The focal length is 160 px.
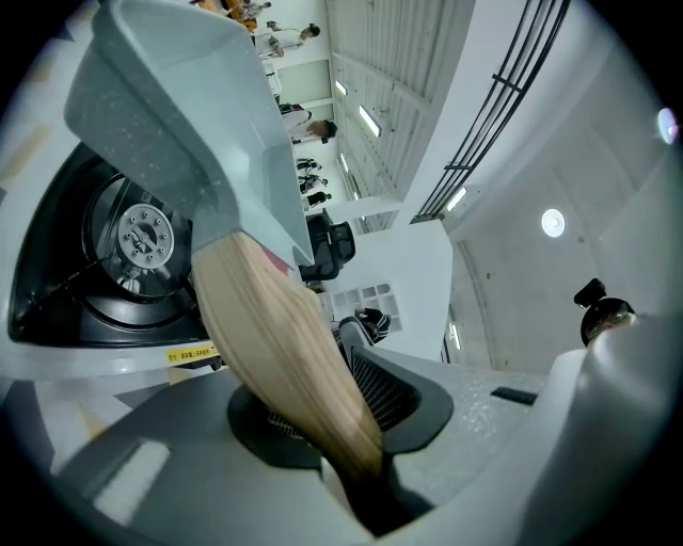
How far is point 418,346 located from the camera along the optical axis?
2.872m

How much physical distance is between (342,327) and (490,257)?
590.3 centimetres

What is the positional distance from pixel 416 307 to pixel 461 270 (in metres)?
3.597

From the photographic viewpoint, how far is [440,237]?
340.7 cm

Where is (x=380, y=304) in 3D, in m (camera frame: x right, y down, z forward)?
(0.770, 0.651, 2.996)

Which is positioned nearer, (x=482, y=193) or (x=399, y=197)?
(x=399, y=197)

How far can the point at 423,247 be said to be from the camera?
333.7 centimetres

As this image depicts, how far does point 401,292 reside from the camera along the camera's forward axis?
10.113 ft

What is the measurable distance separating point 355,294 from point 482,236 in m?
4.532

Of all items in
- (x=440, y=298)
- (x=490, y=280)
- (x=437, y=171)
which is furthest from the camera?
(x=490, y=280)

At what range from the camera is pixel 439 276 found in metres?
3.196

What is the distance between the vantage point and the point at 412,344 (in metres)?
2.867

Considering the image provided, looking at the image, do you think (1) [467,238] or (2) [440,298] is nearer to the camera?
(2) [440,298]

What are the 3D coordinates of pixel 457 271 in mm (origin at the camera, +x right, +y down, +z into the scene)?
(4273, 32, 5137)

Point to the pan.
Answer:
[183, 118]

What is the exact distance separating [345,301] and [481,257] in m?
4.782

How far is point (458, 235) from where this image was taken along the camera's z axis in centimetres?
471.2

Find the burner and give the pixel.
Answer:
[140,240]

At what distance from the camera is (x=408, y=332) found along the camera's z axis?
2913 mm

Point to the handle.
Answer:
[279, 342]
